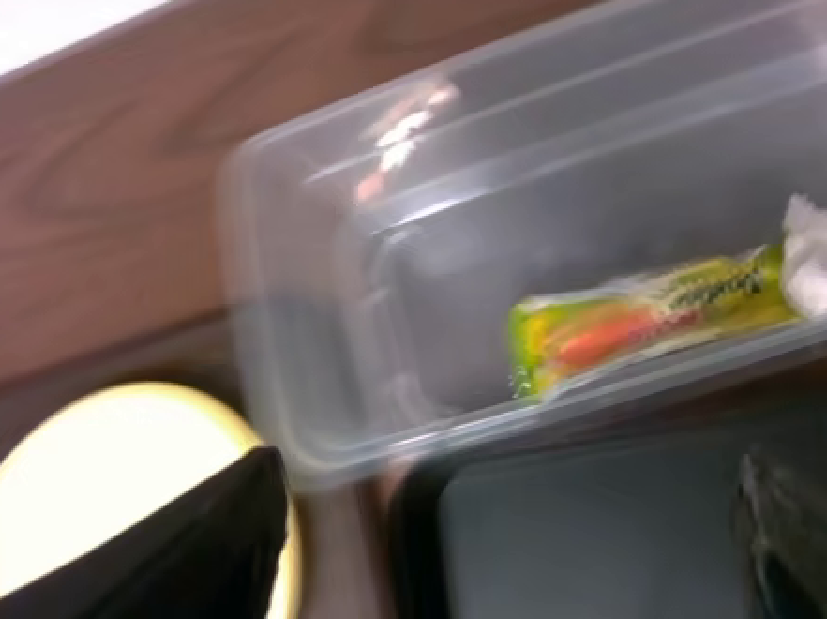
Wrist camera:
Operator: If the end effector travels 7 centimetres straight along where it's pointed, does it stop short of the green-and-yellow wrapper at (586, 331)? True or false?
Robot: True
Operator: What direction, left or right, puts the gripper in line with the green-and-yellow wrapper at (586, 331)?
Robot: Right
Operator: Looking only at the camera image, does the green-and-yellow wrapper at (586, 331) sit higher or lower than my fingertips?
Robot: Higher
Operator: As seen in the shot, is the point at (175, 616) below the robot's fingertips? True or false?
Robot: True
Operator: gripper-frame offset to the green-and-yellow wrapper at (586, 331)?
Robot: 3.5 centimetres to the right / 5.7 centimetres down / 15.6 centimetres forward
